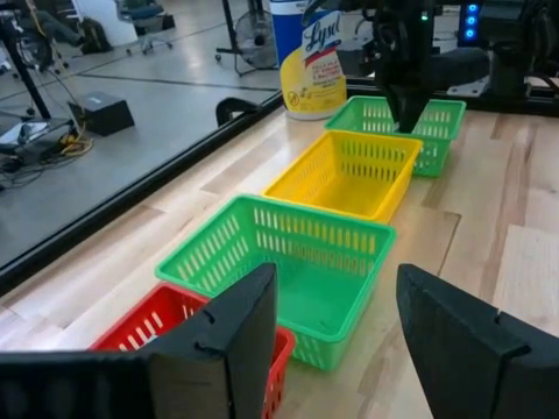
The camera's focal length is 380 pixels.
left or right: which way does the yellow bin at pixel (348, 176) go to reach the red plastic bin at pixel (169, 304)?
left
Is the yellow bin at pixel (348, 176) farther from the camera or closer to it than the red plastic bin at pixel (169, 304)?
farther
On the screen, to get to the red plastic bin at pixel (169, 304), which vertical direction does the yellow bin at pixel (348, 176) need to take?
down
